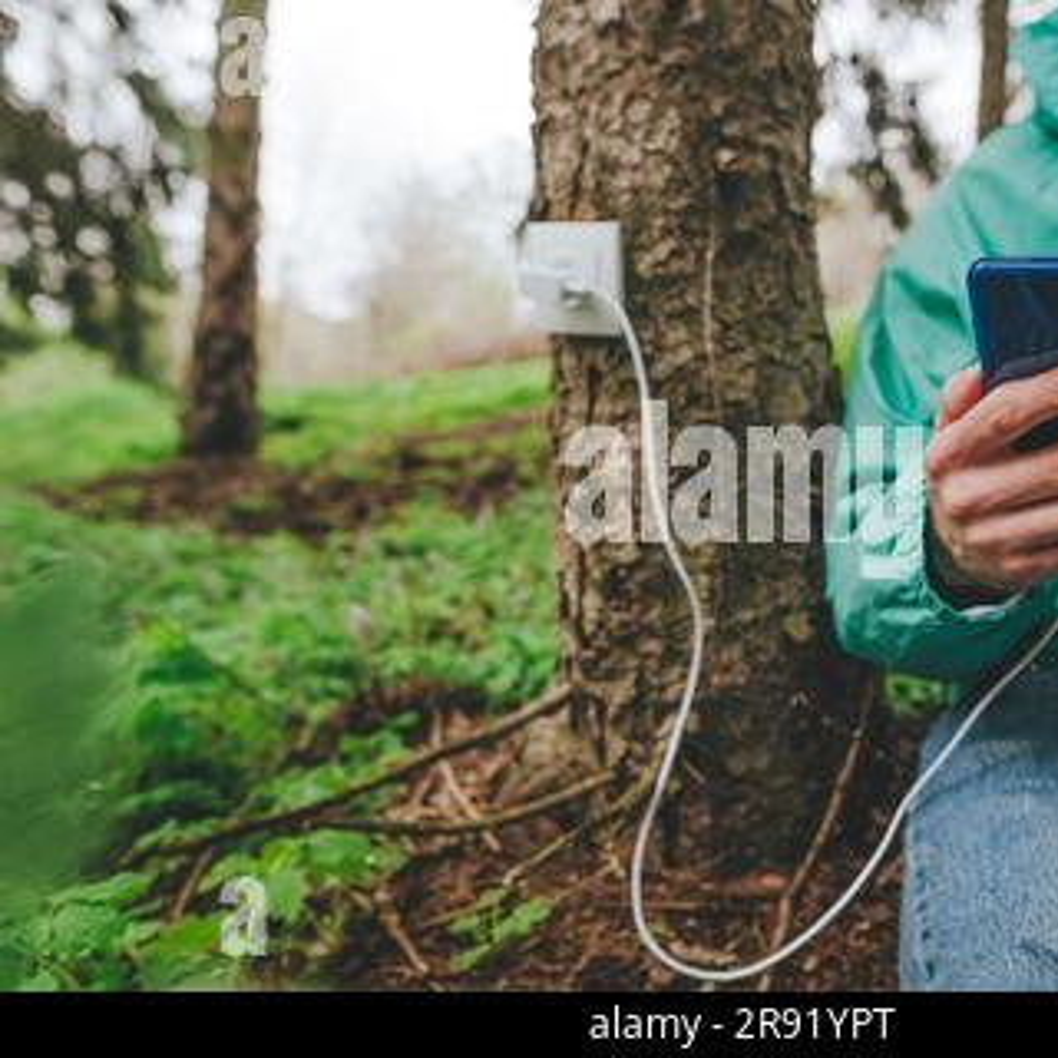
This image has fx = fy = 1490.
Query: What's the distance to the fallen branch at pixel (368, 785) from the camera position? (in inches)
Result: Roughly 38.1 inches.
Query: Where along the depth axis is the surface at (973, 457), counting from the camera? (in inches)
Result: Maybe 27.1 inches.
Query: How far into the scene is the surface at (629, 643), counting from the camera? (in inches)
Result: Roughly 37.1 inches.
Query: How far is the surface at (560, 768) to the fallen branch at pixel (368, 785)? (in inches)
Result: That's roughly 4.9 inches.
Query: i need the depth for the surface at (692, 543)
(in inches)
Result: 36.3 inches or so.
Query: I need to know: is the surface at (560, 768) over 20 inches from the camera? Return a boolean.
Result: true
